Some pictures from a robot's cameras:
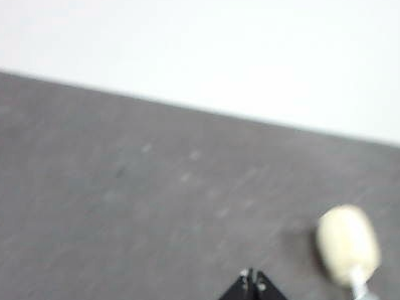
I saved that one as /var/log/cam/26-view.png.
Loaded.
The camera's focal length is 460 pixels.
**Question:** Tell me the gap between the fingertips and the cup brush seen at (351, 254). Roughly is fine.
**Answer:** About 12 in

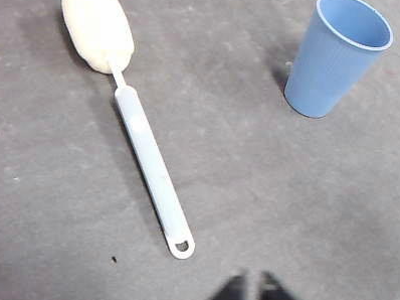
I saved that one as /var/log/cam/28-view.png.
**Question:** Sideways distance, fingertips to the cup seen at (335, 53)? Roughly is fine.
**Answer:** Right: 3 in

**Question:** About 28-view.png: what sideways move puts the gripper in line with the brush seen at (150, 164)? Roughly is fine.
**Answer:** Left: 3 in

